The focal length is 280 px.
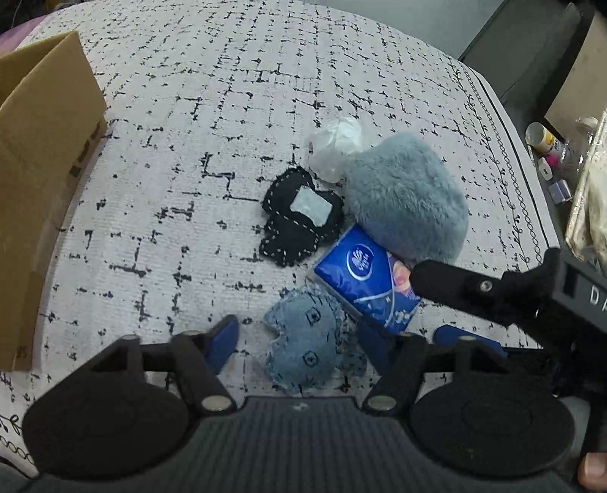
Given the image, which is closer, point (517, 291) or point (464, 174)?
point (517, 291)

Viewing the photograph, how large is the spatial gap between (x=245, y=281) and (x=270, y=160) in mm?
94

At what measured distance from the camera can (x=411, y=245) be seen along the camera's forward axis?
0.540ft

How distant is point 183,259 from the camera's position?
15.7 cm

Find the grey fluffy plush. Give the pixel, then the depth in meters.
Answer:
(406, 201), 0.148 meters

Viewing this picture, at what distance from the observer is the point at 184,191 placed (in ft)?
0.579

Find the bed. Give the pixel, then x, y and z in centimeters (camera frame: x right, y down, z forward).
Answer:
[228,114], at (-5.9, -11.6, 21.1)

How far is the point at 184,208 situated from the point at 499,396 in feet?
0.608

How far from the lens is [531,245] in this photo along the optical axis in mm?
251

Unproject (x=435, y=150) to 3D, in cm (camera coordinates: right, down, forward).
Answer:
(14.6, -11.1, 26.4)

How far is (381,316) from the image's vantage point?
0.160 meters

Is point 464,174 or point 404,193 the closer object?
point 404,193

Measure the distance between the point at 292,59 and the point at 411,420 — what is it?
1.069 feet

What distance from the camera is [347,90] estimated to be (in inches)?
10.17

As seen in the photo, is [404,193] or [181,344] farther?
[404,193]

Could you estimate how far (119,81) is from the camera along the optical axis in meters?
0.197

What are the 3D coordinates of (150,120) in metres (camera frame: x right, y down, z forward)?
(-0.122, -0.109, 0.190)

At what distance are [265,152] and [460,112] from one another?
0.296 metres

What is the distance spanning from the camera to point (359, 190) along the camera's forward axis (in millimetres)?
167
